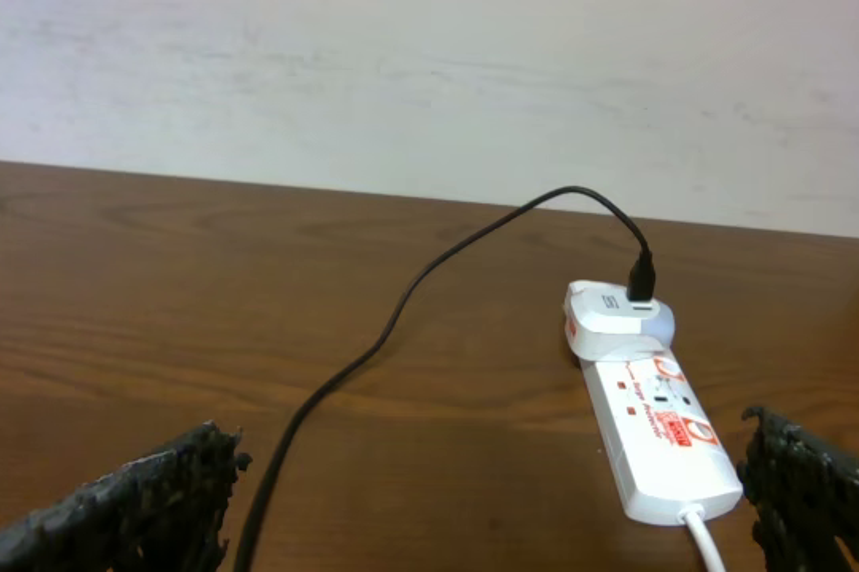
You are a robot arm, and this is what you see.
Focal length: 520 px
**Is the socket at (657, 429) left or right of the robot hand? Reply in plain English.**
Aligning the TCP with the socket at (657, 429) requires a shift to the right.

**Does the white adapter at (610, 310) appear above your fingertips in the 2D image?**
Yes.

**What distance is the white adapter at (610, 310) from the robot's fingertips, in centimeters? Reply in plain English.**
The white adapter at (610, 310) lies roughly 26.9 cm from the fingertips.

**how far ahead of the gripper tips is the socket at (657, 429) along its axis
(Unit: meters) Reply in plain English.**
In the pointing direction, the distance still to close between the jaws and the socket at (657, 429) is 0.166 m.

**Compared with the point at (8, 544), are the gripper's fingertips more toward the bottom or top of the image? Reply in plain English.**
The gripper's fingertips are closer to the top edge than the point at (8, 544).

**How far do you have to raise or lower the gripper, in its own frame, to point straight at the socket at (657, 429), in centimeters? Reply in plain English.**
The gripper's vertical error to the socket at (657, 429), expressed in its own frame, is 13.0 cm down.

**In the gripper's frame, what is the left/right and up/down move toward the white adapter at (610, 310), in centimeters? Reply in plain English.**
Aligning the claw with the white adapter at (610, 310) in the gripper frame takes 8.8 cm right and 9.0 cm down.

